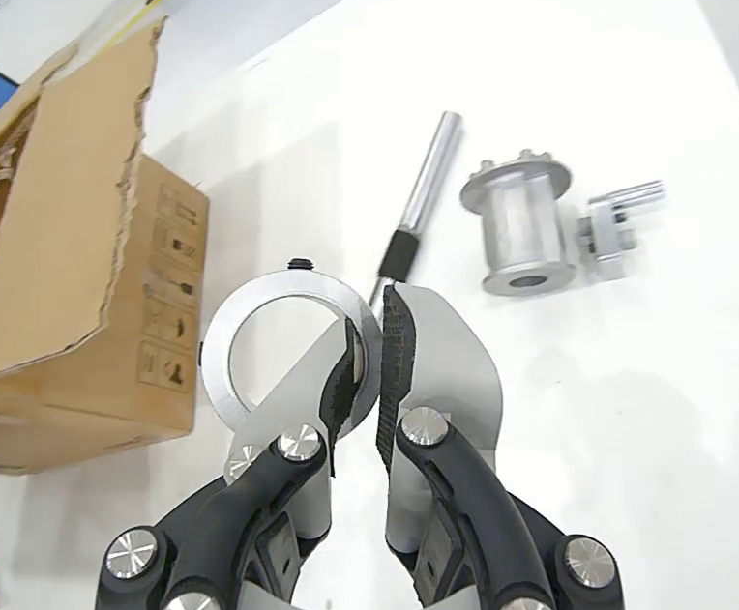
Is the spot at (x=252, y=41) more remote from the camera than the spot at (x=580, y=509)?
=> Yes
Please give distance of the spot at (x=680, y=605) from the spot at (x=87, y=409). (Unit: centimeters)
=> Somewhere around 33.8 cm.
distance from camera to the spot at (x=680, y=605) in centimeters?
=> Maybe 17.7 cm.
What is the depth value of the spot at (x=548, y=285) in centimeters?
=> Its depth is about 23.9 cm.
